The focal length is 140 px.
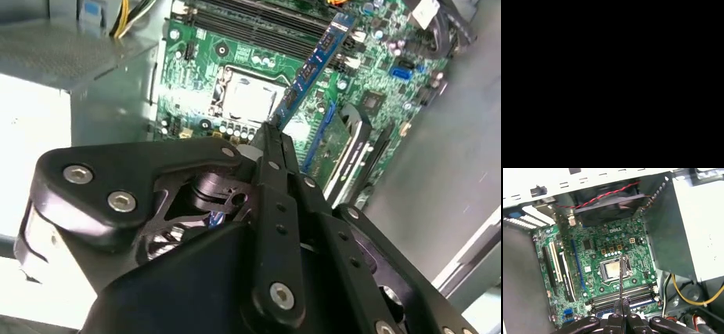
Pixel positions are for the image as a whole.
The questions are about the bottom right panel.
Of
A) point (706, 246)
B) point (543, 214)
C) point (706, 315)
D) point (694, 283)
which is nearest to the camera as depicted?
point (706, 246)

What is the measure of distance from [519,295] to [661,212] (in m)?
0.270

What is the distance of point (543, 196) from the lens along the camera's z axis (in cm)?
14.8

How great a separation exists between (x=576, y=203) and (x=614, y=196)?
0.047 meters

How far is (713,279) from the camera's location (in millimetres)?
280

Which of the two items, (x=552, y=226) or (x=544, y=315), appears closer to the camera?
(x=544, y=315)

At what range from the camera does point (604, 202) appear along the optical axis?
16.4cm

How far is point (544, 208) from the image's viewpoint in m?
0.209

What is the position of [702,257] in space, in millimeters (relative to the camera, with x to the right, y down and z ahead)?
(113, 6, 171)

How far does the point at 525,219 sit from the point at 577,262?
4.82 inches

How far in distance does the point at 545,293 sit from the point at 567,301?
0.051 metres

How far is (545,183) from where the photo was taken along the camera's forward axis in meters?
0.146

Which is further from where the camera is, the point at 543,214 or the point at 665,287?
the point at 665,287

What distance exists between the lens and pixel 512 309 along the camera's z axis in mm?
198

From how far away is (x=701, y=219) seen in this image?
0.562 feet

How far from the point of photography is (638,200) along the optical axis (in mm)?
182

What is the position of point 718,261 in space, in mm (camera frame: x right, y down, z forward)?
(134, 11, 171)
